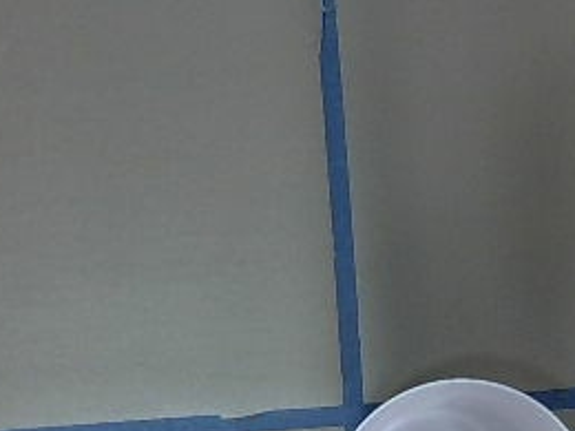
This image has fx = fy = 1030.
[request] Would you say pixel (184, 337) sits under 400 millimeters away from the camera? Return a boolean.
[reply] False
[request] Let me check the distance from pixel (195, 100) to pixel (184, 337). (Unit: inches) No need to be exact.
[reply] ~5 inches.
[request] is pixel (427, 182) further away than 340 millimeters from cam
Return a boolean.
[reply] True
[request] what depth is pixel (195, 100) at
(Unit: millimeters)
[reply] ~507 millimeters.
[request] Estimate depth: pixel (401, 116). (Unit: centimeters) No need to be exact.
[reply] ~50 centimeters.
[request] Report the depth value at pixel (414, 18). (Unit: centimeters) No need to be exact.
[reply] ~50 centimeters.
